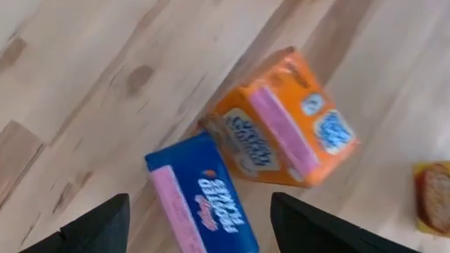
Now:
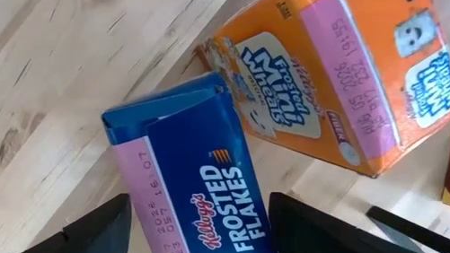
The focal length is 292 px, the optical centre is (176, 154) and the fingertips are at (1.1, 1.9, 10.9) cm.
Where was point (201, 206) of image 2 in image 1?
[201, 203]
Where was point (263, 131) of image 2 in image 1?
[250, 173]
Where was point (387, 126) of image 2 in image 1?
[309, 154]
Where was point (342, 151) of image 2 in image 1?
[291, 174]
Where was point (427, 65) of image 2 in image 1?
[325, 120]
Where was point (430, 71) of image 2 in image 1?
[328, 123]
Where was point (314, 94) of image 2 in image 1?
[269, 141]
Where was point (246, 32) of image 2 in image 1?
[226, 109]
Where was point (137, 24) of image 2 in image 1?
[158, 108]
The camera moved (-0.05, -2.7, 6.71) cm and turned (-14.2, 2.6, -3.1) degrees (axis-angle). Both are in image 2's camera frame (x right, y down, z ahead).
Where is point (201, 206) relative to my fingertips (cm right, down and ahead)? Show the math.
Match in image 1: (201, 203)
Lens distortion: small
Without the rotation = (201, 203) rotated by (14.2, -2.6, 3.1) degrees = (187, 131)
Disparity in y = 131 - 206 = -75 px
Pixels from centre = 131 - 154 = -23 px
Depth = (focal length * move down - pixels from centre * move ahead) / disparity = (292 * (-2.7) - (-23) * 6.71) / (-75) = (-788.4 - (-154.33)) / (-75) = -634.07 / (-75) = 8.5 cm
Right of the camera = (x - centre x) * depth / focal length = (201 - 176) * 8.5 / 292 = 0.7 cm
Down from the camera = (y - centre y) * depth / focal length = (206 - 154) * 8.5 / 292 = 1.5 cm
From the fingertips = (right, down, depth) - fingertips = (0.7, 1.5, 8.5) - (1.1, 1.9, 10.9) = (-0.4, -0.4, -2.4) cm
Is that point where the fingertips would close? maybe
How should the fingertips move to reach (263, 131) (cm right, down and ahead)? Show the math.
Match in image 1: (250, 173)
Lens distortion: small
Without the rotation = (250, 173) rotated by (14.2, -2.6, 3.1) degrees = (238, 104)
Disparity in y = 104 - 131 = -27 px
Pixels from centre = 104 - 154 = -50 px
Depth = (focal length * move down - pixels from centre * move ahead) / disparity = (292 * (-2.7) - (-50) * 6.71) / (-27) = (-788.4 - (-335.5)) / (-27) = -452.9 / (-27) = 16.8 cm
Right of the camera = (x - centre x) * depth / focal length = (263 - 176) * 16.8 / 292 = 5.0 cm
Down from the camera = (y - centre y) * depth / focal length = (131 - 154) * 16.8 / 292 = -1.3 cm
From the fingertips = (right, down, depth) - fingertips = (5.0, -1.3, 16.8) - (1.1, 1.9, 10.9) = (3.9, -3.2, 5.9) cm
Is that point where the fingertips would close? no
